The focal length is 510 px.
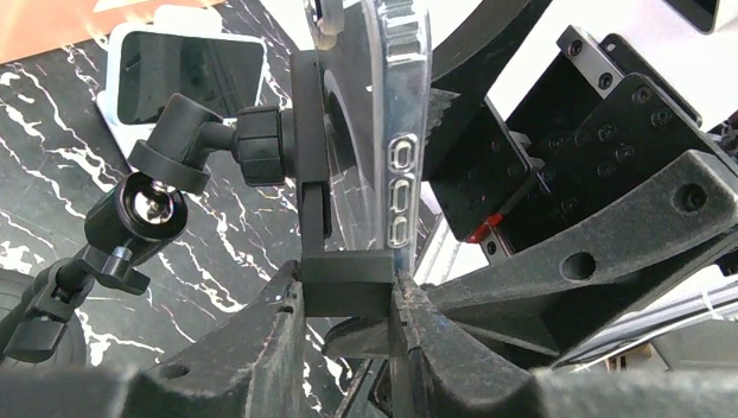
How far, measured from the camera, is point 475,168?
0.218 m

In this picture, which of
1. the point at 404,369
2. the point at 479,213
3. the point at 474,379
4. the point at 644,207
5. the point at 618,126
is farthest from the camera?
the point at 479,213

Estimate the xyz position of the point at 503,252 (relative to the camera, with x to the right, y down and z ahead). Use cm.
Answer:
(5.4, 1.8, 20.9)

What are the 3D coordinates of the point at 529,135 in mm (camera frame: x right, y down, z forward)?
(65, -30, 211)

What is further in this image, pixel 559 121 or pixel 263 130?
pixel 559 121

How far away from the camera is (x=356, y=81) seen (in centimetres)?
11.6

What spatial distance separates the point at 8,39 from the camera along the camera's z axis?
37.9cm

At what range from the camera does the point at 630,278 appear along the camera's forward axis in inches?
5.95

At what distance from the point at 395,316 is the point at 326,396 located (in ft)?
1.305

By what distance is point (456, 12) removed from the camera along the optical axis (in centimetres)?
67.3

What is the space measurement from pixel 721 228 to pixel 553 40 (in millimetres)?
585

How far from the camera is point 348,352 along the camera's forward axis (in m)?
0.163

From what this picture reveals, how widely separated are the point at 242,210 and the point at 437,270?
1.051 feet

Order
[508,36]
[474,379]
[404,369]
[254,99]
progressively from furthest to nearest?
[254,99] → [508,36] → [404,369] → [474,379]

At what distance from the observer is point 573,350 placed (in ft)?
0.555

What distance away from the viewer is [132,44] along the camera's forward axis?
35.2cm

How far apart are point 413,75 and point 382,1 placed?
1.5 cm

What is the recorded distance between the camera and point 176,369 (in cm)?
7.4

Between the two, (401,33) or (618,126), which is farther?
(618,126)

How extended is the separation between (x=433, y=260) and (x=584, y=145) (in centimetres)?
55.9

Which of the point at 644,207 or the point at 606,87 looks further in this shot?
the point at 606,87

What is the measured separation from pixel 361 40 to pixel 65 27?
1.388 feet

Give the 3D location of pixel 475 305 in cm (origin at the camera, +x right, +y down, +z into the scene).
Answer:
(3.2, 2.9, 15.4)
